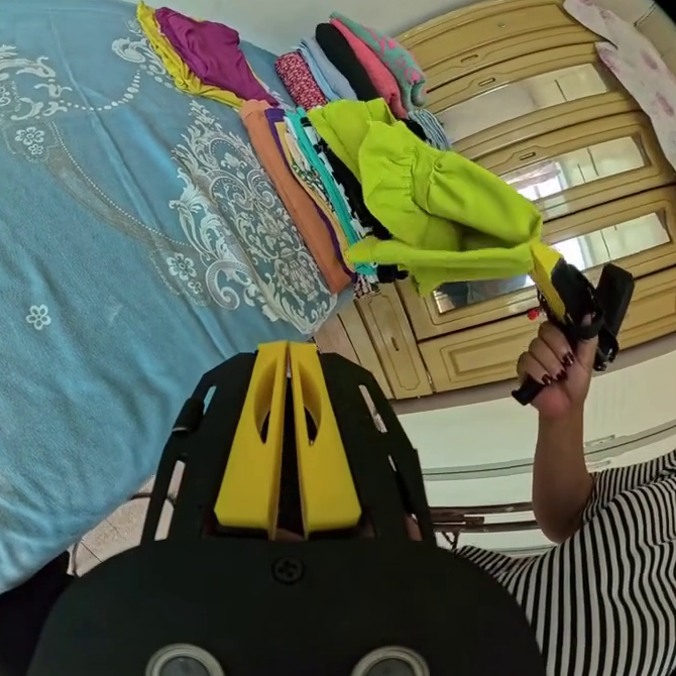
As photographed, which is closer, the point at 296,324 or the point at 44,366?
the point at 44,366

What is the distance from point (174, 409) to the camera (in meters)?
0.263

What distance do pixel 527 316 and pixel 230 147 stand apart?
148.6 centimetres

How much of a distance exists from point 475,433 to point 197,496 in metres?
1.903

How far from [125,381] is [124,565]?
25.5cm

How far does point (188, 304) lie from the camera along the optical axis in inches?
12.33

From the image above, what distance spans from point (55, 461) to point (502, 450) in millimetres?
2061

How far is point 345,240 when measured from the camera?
22.14 inches

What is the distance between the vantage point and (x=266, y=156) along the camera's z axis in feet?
1.704

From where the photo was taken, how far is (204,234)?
366 mm

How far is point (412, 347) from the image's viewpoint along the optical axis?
5.420ft

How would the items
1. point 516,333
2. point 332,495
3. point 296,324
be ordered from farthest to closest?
point 516,333, point 296,324, point 332,495

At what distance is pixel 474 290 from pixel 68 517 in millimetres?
1656

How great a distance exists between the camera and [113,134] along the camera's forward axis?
25.7 centimetres

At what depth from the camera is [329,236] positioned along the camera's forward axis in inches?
22.46

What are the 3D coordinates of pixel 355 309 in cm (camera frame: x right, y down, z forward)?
(10.6, -16.8, 166.6)

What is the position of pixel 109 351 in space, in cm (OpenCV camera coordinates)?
(-22.4, 1.1, 22.0)

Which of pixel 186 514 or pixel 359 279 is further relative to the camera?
pixel 359 279

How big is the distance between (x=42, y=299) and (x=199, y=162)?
1.133 ft

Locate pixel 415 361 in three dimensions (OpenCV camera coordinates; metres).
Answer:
(0.465, 0.136, 1.682)

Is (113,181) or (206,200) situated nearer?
(113,181)

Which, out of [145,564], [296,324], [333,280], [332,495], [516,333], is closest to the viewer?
[145,564]

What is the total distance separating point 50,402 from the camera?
0.522ft
